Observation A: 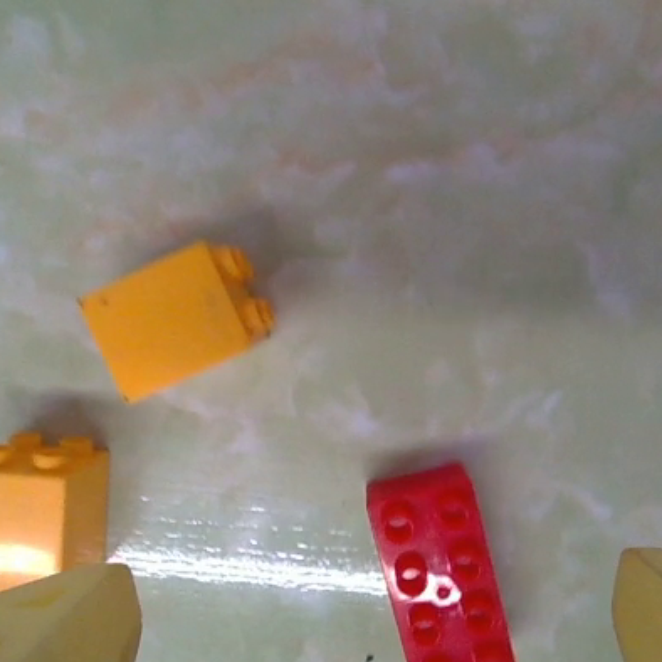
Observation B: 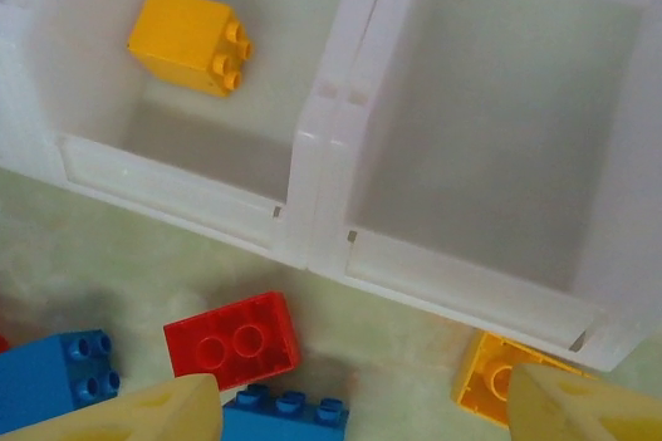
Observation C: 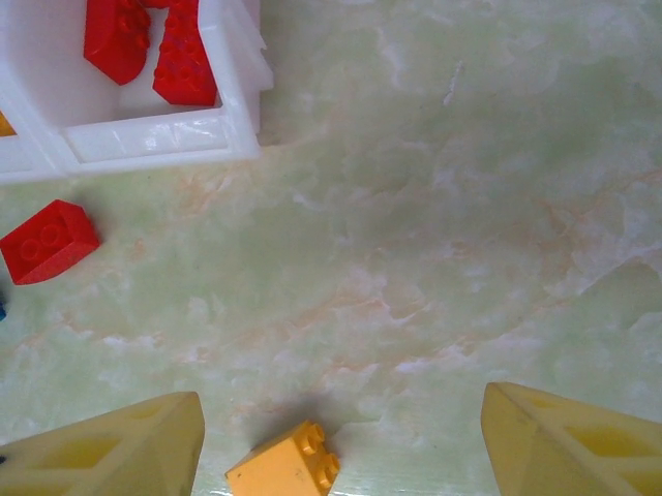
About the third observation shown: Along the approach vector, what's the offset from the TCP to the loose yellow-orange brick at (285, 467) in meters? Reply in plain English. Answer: The forward distance from the fingertips along the gripper's axis to the loose yellow-orange brick at (285, 467) is 0.055 m.
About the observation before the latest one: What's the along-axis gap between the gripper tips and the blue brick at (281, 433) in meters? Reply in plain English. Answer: Along the tool axis, the blue brick at (281, 433) sits beyond the tool tip by 0.059 m.
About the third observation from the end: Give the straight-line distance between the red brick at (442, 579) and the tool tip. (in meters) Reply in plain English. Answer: The separation between the fingertips and the red brick at (442, 579) measures 0.108 m.
